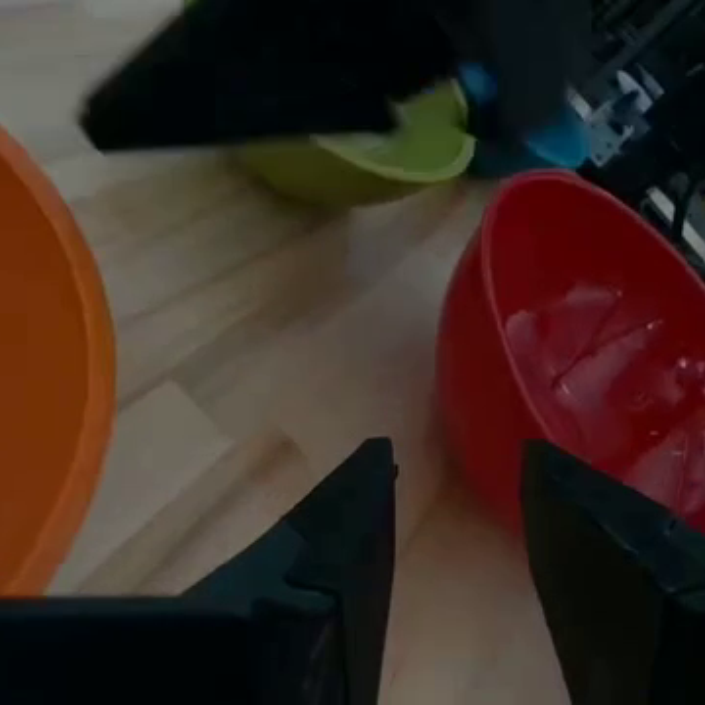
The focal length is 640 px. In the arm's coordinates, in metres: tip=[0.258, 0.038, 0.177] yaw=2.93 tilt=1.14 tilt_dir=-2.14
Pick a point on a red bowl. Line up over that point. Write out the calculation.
Red bowl: at (619, 382)
Where the gripper would land: (132, 665)
Offset right in the picture ≈ 0.241 m
Offset up in the picture ≈ 0.191 m
Picture right, in the arm's axes = (cos(yaw), sin(yaw)) = (cos(2.93), sin(2.93)) = (-0.978, 0.210)
Picture up, in the arm's axes = (-sin(yaw), cos(yaw)) = (-0.210, -0.978)
Move = offset right × picture right + offset up × picture up = 0.241 × (-0.978, 0.210) + 0.191 × (-0.210, -0.978) = (-0.276, -0.136) m
Target = tip + move = (0.258, 0.038) + (-0.276, -0.136) = (-0.018, -0.098) m
Length of the move = √((-0.276)² + (-0.136)²) = 0.308 m
Lined up already (within 0.02 m)? 0.308 ≥ 0.02, so no
